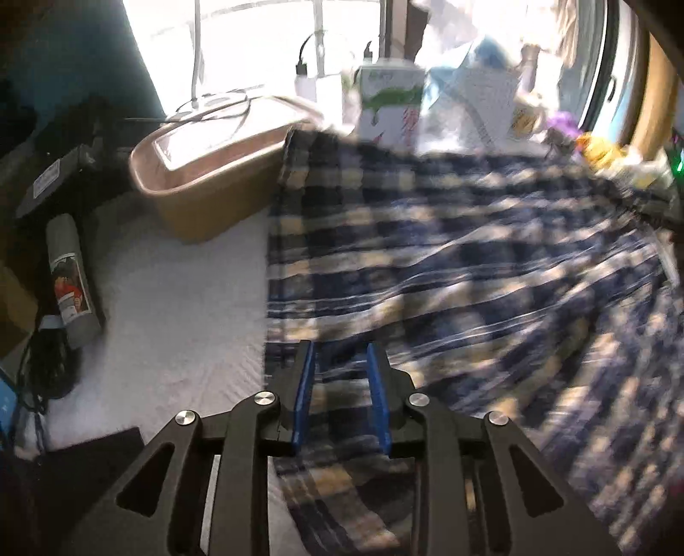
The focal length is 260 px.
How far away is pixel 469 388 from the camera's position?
12.8cm

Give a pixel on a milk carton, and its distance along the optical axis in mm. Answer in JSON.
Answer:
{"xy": [391, 102], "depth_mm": 171}

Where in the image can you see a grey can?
(70,273)

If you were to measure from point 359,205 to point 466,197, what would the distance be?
10.8 cm

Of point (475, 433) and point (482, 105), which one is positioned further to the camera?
point (482, 105)

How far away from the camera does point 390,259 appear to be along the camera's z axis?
0.595 feet

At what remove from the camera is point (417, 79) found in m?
0.156

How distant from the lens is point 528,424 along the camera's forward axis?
11.0 centimetres

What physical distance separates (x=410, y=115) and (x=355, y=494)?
0.867ft

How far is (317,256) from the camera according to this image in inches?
7.22

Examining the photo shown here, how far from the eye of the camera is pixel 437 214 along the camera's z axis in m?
0.209

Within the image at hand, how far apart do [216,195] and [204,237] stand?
0.046m

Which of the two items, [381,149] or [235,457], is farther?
[381,149]

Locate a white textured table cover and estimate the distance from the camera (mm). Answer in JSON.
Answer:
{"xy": [171, 308], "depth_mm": 160}

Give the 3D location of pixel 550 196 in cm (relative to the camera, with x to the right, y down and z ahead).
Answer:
(24.5, -10.0, 21.9)

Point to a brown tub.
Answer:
[213, 171]

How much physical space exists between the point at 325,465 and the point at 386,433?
66 millimetres

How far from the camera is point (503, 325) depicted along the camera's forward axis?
0.149 metres

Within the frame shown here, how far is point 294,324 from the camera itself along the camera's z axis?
0.156 meters

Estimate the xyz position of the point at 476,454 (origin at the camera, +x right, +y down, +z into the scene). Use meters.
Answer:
(0.043, 0.053, 0.060)
